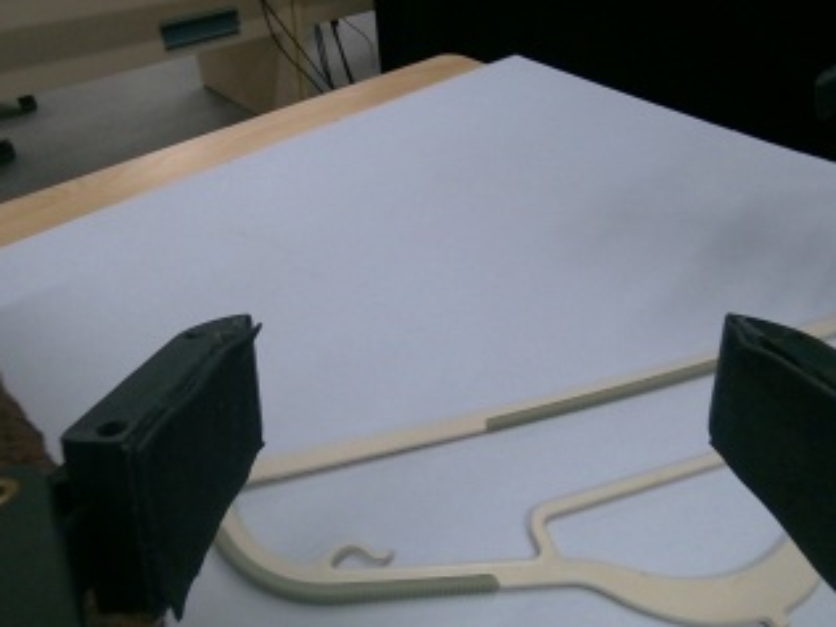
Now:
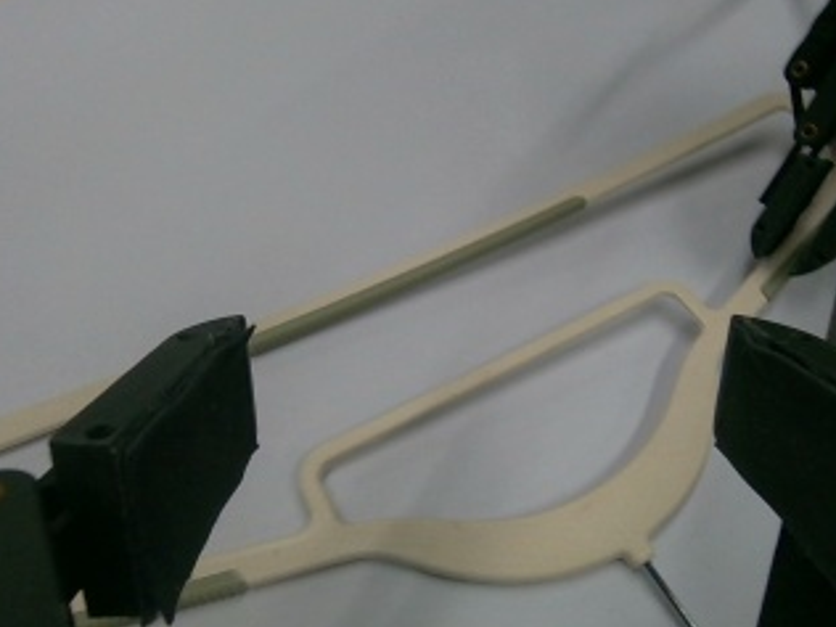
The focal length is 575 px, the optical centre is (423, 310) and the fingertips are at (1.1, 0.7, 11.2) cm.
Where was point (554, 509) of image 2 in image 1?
[713, 578]
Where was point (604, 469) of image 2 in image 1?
[750, 557]
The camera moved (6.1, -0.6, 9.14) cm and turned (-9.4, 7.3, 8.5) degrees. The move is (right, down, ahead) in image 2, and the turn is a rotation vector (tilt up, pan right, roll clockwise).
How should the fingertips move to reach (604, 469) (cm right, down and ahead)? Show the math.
Match in image 1: (750, 557)
Lens distortion: small
Without the rotation = (750, 557) rotated by (9.4, -7.3, -8.5) degrees = (669, 401)
Parallax in y = 401 - 469 = -68 px
Pixels from centre = 401 - 310 = 91 px
Depth = (focal length × move down - pixels from centre × move ahead) / parallax = (575 × (-0.6) - 91 × 9.14) / (-68) = (-345 - 831.74) / (-68) = -1176.74 / (-68) = 17.3 cm
Right of the camera = (x - centre x) × depth / focal length = (604 - 423) × 17.3 / 575 = 5.4 cm
Down from the camera = (y - centre y) × depth / focal length = (469 - 310) × 17.3 / 575 = 4.8 cm
From the fingertips = (right, down, depth) - fingertips = (5.4, 4.8, 17.3) - (1.1, 0.7, 11.2) = (4.3, 4.1, 6.1) cm
Between the fingers? no
